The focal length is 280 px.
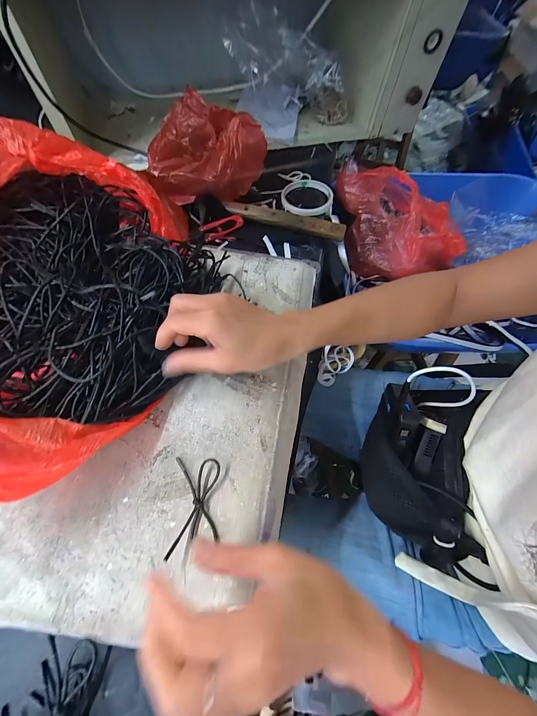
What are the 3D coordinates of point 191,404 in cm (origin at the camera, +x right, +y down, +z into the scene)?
(-7.8, 4.7, 28.5)

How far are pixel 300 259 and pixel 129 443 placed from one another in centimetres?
32.5

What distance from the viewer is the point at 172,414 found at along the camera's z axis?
27.8cm

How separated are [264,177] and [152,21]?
357 millimetres

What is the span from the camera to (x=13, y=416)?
0.209 meters

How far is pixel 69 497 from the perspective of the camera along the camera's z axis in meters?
0.242

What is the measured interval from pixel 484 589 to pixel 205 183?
58.3cm

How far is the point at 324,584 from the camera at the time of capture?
0.571 feet

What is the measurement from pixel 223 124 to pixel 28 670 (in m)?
0.689

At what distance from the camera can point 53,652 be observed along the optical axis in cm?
21.6

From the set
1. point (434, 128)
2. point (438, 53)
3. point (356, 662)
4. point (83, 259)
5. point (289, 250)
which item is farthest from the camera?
point (434, 128)

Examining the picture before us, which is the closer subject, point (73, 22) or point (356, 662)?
point (356, 662)

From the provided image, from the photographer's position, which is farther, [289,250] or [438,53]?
[438,53]

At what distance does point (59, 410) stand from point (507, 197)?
1.017m

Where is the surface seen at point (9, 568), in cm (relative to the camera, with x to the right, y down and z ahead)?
(-20.0, 16.3, 21.6)

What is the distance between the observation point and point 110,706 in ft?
0.673

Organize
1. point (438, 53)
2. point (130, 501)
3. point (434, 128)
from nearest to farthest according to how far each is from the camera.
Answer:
point (130, 501) < point (438, 53) < point (434, 128)

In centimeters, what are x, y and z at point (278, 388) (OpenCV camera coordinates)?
(1.1, 3.3, 29.6)

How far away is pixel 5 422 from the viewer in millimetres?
200

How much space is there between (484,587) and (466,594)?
0.064 feet

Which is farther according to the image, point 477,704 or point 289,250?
point 289,250

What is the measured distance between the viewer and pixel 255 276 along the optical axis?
365mm

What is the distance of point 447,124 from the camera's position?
6.143 feet
